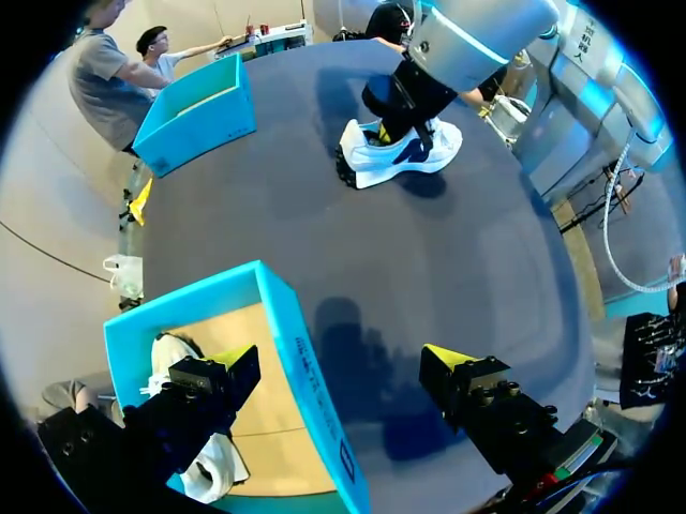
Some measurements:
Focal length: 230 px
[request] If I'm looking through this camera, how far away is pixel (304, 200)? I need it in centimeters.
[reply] Approximately 39.5 centimeters.
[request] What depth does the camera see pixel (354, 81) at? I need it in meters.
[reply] About 0.538 meters.
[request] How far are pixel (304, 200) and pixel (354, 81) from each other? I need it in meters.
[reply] ~0.481 meters
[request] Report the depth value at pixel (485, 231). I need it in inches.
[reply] That's 14.7 inches.
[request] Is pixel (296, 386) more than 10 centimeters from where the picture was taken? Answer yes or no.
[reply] Yes.
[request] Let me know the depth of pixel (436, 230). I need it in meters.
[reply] Pixel (436, 230) sits about 0.374 meters away.
